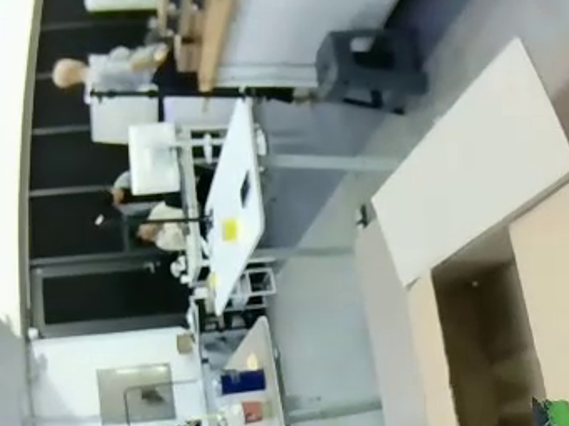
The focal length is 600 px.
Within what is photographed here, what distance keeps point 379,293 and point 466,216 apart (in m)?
0.508

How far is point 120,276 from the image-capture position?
552.0 cm

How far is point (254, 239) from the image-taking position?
205.7cm

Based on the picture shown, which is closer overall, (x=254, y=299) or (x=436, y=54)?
(x=436, y=54)

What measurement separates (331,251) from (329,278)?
0.418 meters

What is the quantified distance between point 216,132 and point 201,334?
1.656m

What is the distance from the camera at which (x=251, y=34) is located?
264.5 cm

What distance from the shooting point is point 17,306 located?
16.022 ft

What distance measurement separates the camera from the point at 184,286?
5654 mm

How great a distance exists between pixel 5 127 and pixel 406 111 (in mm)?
4126

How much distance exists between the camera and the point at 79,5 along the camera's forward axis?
5930mm

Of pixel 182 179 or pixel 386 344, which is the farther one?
pixel 182 179

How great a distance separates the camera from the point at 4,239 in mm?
5023

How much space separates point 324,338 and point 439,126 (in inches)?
124.03

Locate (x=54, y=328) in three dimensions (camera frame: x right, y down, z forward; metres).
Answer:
(-2.106, 0.991, 5.202)

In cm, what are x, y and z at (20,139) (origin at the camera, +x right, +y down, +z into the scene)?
(-244.9, -72.8, 530.5)

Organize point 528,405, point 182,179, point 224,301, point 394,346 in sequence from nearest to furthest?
point 528,405 < point 394,346 < point 224,301 < point 182,179

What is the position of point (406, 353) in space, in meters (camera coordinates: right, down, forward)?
(0.200, 0.229, 0.969)

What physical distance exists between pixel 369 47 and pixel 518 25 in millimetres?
905

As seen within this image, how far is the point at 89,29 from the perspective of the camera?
5892 mm

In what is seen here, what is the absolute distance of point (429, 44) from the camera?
2448mm

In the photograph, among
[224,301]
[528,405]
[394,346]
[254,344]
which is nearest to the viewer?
[528,405]
